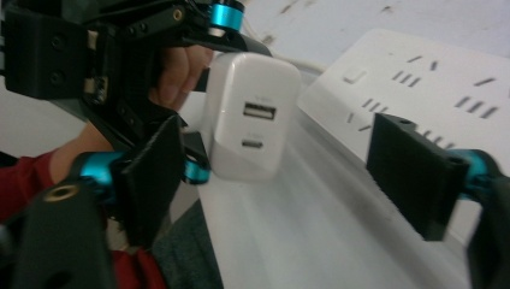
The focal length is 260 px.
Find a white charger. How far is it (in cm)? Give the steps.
Pixel: (254, 82)
Opposite edges: (236, 179), (259, 54)
Size in pixels = sqrt((259 - 236)^2 + (179 - 54)^2) = 127 px
Actual size: about 5.3 cm
Distance = focal length * actual size / size in pixels = 260 * 5.3 / 127 = 10.9 cm
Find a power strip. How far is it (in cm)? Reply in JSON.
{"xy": [405, 76], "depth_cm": 16.2}
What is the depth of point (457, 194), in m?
0.072
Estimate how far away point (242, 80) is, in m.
0.103
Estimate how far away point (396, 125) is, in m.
0.092
